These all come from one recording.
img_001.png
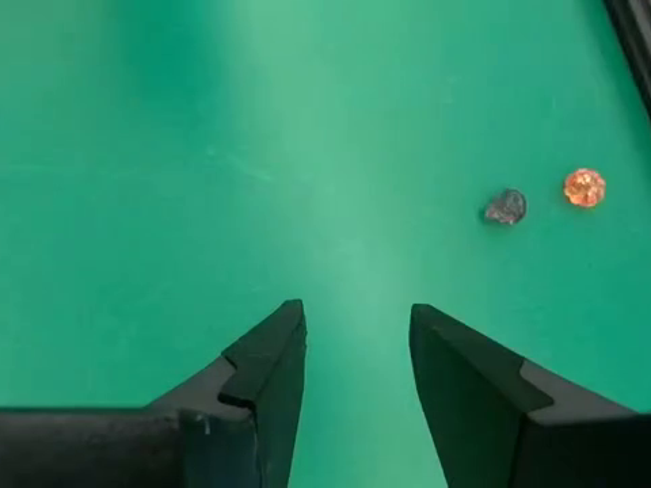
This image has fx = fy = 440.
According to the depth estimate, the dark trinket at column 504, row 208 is 27.4 cm from the camera.
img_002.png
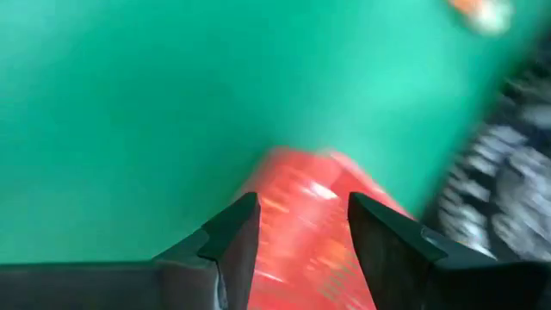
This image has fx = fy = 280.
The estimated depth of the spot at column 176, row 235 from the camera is 18.0 cm.
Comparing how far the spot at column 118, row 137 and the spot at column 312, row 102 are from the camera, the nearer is the spot at column 118, row 137.
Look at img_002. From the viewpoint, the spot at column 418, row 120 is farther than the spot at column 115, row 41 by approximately 13.3 cm.
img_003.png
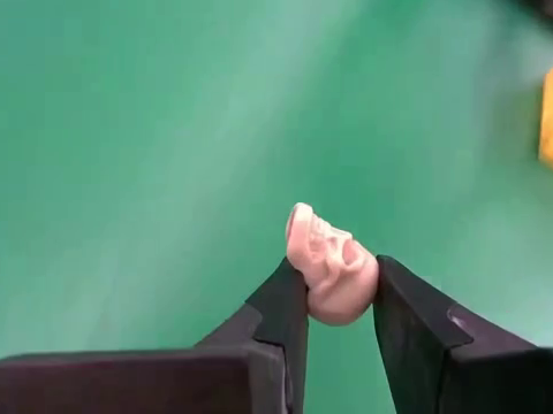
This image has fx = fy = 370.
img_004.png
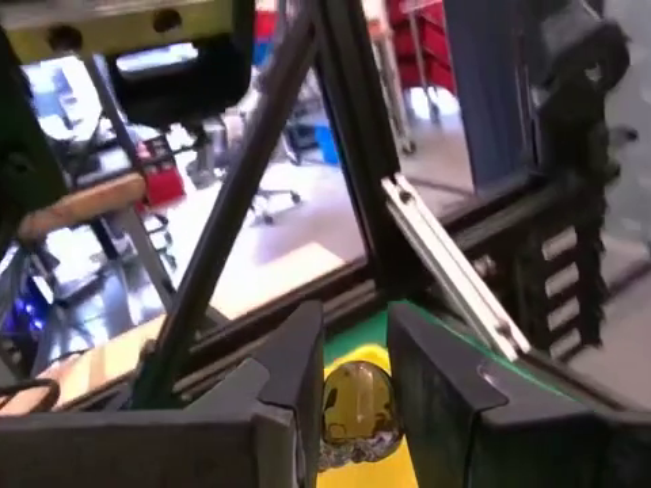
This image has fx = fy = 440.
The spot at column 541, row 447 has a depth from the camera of 5.4 cm.
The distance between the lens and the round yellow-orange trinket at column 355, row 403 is 8.6 cm.
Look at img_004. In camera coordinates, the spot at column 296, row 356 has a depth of 7.9 cm.
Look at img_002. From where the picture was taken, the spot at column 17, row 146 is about 12.4 cm away.
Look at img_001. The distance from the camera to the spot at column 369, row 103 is 29.5 cm.
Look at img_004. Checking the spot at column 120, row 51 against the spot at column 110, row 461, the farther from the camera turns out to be the spot at column 120, row 51.
